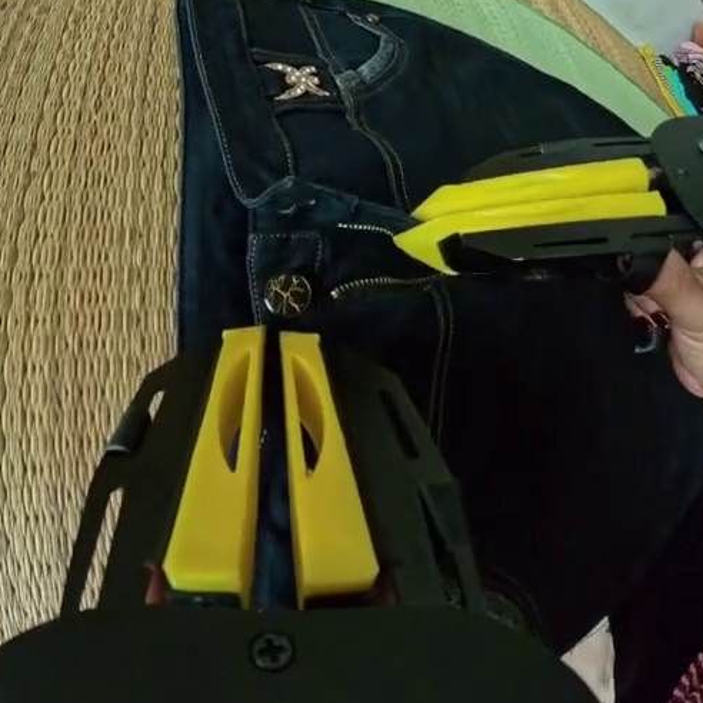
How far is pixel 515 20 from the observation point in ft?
1.57

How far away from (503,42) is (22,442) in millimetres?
663

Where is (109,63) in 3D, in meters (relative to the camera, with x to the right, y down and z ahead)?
(-0.163, -0.209, 0.207)

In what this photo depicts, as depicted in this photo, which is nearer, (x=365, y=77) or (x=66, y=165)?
(x=66, y=165)

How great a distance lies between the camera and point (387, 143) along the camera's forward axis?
280 mm

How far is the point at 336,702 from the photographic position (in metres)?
0.04

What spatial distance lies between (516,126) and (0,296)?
1.520 feet

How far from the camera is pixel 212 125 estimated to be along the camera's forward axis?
0.23 metres

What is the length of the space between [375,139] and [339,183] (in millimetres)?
57

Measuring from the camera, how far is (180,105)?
224 millimetres

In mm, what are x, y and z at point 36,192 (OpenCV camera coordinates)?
(-180, -96, 176)

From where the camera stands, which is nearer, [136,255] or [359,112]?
[136,255]

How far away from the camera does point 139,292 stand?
0.640 ft

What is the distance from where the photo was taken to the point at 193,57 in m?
0.23

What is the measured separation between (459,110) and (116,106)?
0.29 m

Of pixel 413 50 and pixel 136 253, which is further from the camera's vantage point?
pixel 413 50

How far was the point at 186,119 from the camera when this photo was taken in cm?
22.3

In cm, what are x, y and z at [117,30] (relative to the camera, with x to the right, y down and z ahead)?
(-16.6, -25.0, 21.3)

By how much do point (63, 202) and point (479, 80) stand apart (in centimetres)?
40.5

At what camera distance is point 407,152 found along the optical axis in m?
0.29

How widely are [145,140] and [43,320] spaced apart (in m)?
0.13
